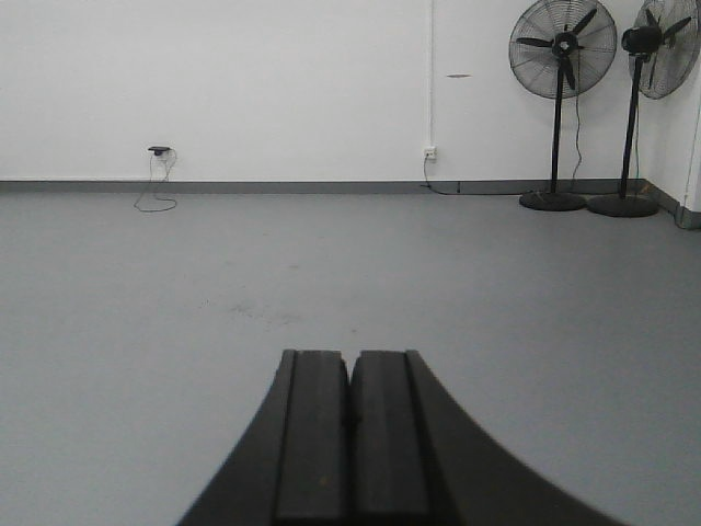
Input: distance camera pixel (x=242, y=254)
Output: About 2.89 m.
Input: Relative to the camera, is pixel (x=91, y=447) farther off than pixel (x=135, y=306)?
Output: No.
Input: Compute the depth of pixel (x=249, y=330) in camera coordinates.
Output: About 2.09 m.
Input: Can you see whether pixel (x=478, y=255) or pixel (x=233, y=133) is farther from the camera?
Output: Pixel (x=233, y=133).
Input: Distance between pixel (x=242, y=254) and pixel (x=478, y=255) please
Output: About 1.22 m.
Input: Report the point-to-point distance between pixel (x=249, y=330) and pixel (x=91, y=447).
Output: About 0.71 m.
Input: What's the distance from my viewpoint to pixel (x=661, y=376)?
Output: About 1.68 m.
